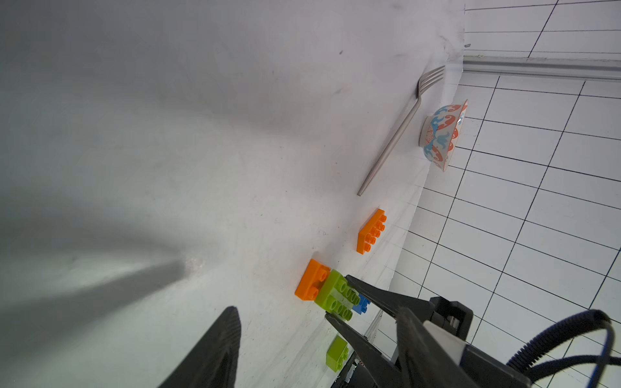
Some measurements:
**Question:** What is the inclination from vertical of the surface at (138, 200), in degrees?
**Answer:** 90°

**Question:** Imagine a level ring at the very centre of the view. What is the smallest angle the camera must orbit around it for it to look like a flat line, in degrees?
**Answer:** 32°

